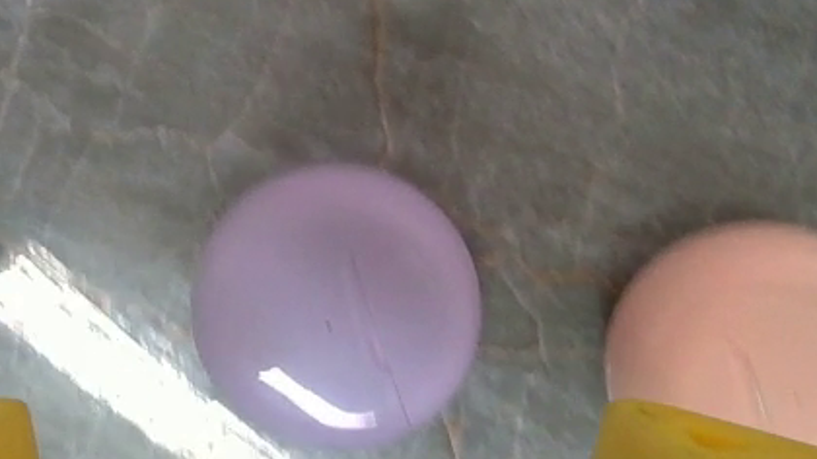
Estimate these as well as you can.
Query: How far ahead of the fingertips is the pink case near [763, 341], measured along the gripper's pointing direction, in m?
Result: 0.024 m.
Query: Would the hand remain short of the closed lilac round charging case near [337, 306] following a 0.063 m forward move along its axis? Write 1 for yes and 0 for no.
Result: 0
Query: From the wrist camera, does the pink case near [763, 341] show up left or right of the gripper?
Result: Right.
